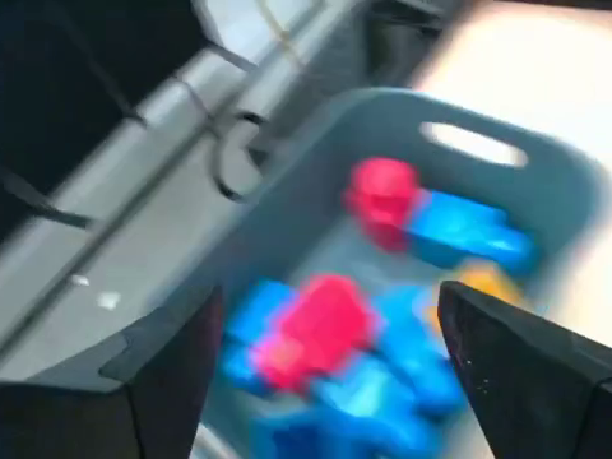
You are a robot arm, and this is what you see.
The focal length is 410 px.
Can you tell if the spot at (451, 174) is closer to the camera than the spot at (144, 199)?
Options: No | Yes
Yes
Work out how far the spot at (223, 190) is from the spot at (144, 123).
Options: 0.53 m | 0.77 m
0.77 m
Camera distance of the spot at (41, 120)?
Options: 0.51 m | 2.62 m | 1.52 m | 0.88 m
1.52 m
Next, the distance between the spot at (451, 174) and the spot at (41, 120).
Options: 1.72 m | 3.65 m
1.72 m
So how far away from us is the spot at (223, 190) in this picture?
Options: 1.33 m | 2.43 m | 0.40 m | 0.73 m
1.33 m
The spot at (63, 172) from the spot at (227, 439), distance?
Options: 0.92 m | 1.77 m
1.77 m
